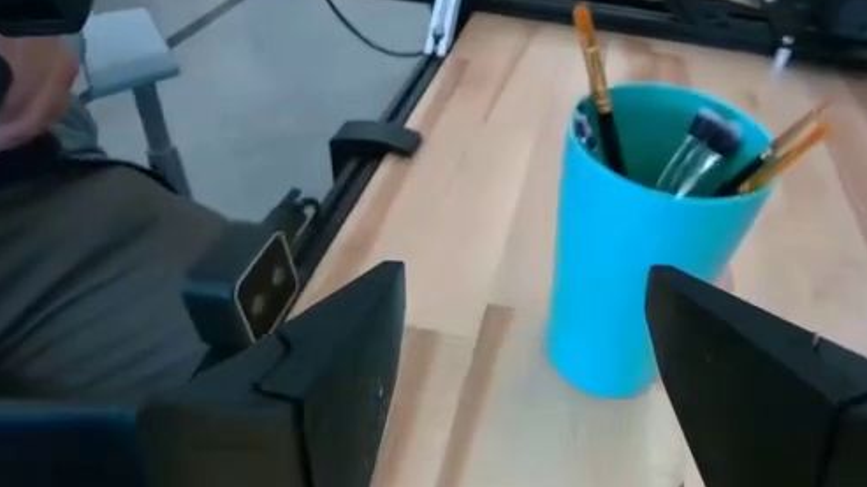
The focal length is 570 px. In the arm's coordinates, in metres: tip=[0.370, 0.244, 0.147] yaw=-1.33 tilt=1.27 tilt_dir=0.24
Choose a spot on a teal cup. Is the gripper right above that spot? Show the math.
Teal cup: at (641, 250)
Where the gripper would land: below the image
Gap right in the image ≈ 0.051 m
Gap up in the image ≈ 0.072 m
Image right, in the arm's axes = (cos(yaw), sin(yaw)) = (cos(-1.33), sin(-1.33)) = (0.238, -0.971)
Image up, in the arm's axes = (-sin(yaw), cos(yaw)) = (0.971, 0.238)
Move = gap right · image right + gap up · image up = 0.051 · (0.238, -0.971) + 0.072 · (0.971, 0.238) = (0.082, -0.032) m
Target = tip + move = (0.370, 0.244) + (0.082, -0.032) = (0.452, 0.212) m
Length of the move = √(0.082² + (-0.032)²) = 0.088 m
Lined up (within 0.02 m)? 0.088 ≥ 0.02, so no
